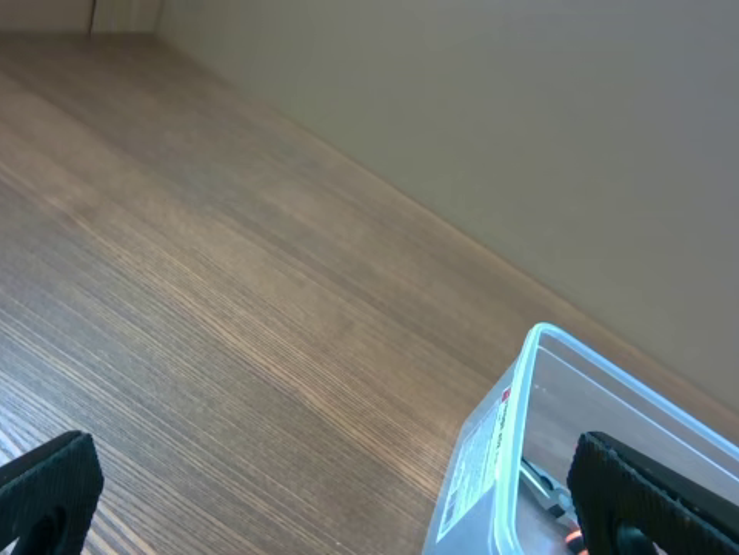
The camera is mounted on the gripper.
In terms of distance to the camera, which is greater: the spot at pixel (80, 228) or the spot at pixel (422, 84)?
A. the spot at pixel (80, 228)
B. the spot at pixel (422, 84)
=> B
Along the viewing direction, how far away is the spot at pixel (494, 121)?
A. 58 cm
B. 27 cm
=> A
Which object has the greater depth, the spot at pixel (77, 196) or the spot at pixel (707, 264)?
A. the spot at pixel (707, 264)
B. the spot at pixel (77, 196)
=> A
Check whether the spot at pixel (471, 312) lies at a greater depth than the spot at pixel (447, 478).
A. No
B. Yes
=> B
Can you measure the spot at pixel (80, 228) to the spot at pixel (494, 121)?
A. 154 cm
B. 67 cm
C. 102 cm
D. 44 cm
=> D
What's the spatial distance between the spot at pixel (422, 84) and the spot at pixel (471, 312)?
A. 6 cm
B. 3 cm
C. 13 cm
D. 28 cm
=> D
